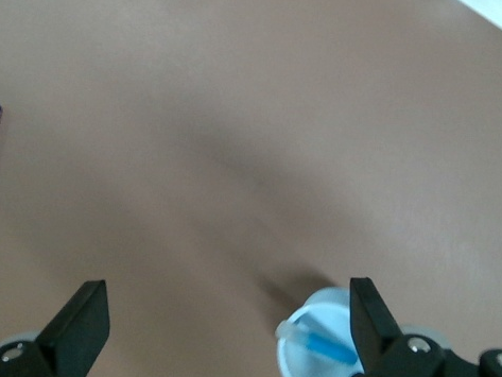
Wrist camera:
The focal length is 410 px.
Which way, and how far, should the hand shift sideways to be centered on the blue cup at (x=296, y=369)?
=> Looks like 0.052 m to the right.
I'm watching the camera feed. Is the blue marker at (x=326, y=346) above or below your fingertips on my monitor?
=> In the image, the blue marker at (x=326, y=346) is below the fingertips.
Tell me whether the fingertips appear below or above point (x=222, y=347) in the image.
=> The fingertips appear above point (x=222, y=347) in the image.
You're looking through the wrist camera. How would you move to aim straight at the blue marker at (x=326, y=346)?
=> 0.082 m to the right and 0.174 m down, then it's aligned.
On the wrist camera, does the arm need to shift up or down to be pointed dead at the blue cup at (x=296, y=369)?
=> Move down in the image.
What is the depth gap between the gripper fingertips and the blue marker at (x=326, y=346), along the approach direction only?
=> Roughly 0.217 m.
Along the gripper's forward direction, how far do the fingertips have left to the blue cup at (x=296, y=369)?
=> The blue cup at (x=296, y=369) is 0.209 m ahead.
